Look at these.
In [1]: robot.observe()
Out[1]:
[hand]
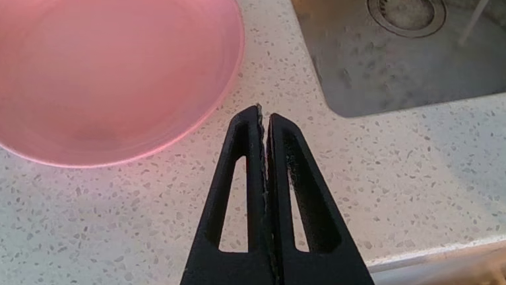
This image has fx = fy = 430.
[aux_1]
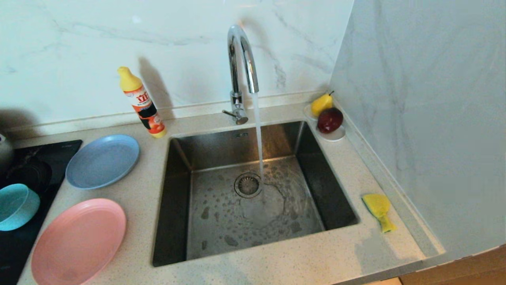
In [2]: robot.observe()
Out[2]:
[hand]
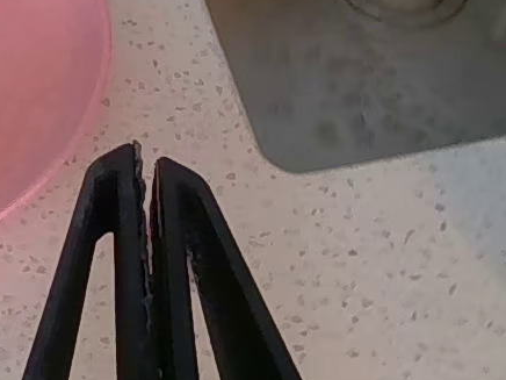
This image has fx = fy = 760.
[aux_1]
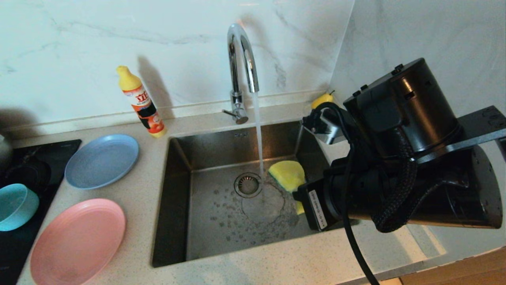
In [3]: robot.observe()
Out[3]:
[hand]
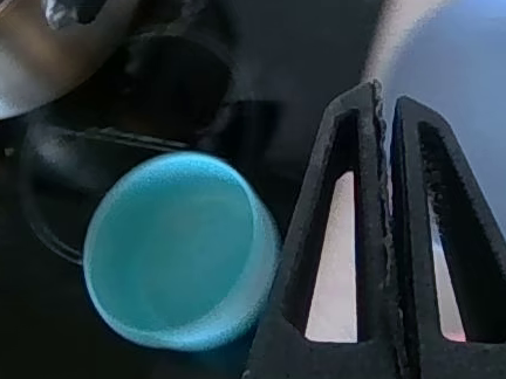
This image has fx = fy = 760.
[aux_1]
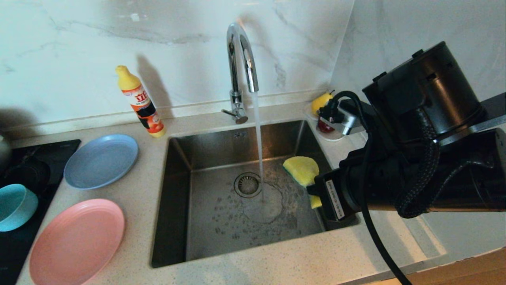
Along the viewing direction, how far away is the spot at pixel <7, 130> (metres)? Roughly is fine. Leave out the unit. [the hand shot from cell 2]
0.30

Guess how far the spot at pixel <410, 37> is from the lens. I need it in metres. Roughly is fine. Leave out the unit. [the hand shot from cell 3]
0.49

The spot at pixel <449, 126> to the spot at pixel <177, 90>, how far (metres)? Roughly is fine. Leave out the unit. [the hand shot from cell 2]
0.33

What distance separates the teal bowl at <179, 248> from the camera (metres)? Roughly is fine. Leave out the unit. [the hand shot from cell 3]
0.49

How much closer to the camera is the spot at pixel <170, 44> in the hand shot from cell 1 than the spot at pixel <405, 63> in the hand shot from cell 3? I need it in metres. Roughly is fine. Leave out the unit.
0.15

